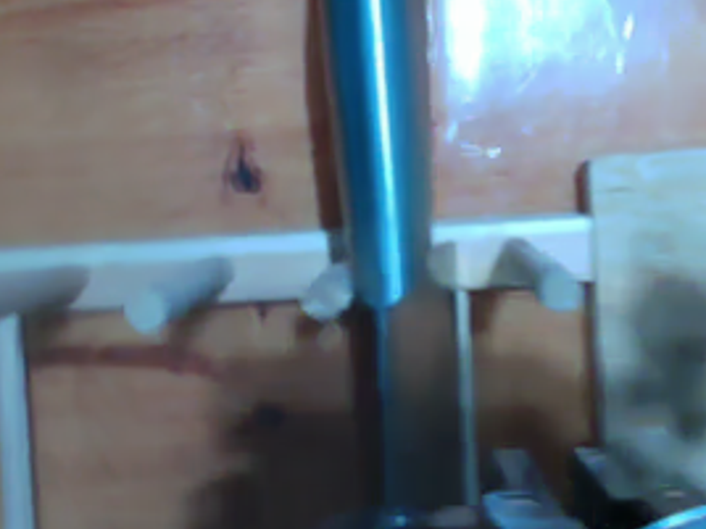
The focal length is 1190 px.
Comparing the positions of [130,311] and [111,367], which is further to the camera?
[111,367]

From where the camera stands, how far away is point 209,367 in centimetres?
36.1

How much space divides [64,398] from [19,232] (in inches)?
2.05

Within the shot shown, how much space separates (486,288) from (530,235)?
2.4 cm

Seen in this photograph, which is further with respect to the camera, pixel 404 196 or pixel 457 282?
pixel 457 282

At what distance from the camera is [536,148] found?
35.0cm

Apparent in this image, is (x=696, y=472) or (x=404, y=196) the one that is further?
(x=696, y=472)

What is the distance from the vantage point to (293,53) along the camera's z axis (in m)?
0.351

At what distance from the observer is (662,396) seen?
338 mm

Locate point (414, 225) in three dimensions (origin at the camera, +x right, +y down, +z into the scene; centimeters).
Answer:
(1.4, -0.9, 26.3)

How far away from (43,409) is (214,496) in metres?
0.058

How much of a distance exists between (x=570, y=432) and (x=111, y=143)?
0.162 meters

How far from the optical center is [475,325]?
35.6 cm

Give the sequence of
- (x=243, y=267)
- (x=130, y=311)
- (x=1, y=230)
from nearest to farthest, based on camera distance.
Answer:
1. (x=130, y=311)
2. (x=243, y=267)
3. (x=1, y=230)

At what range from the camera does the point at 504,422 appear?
35.8 cm

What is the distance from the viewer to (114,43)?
0.353 metres

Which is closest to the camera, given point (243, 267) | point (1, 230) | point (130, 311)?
point (130, 311)

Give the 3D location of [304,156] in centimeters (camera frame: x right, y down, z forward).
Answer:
(-1.5, -3.2, 35.4)

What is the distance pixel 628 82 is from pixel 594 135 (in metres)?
0.018

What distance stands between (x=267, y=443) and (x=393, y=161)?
13.1cm

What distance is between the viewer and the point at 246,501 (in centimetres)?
36.4

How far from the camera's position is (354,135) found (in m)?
0.264

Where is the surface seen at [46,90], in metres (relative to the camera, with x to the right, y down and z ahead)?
(-0.092, -0.052, 0.355)
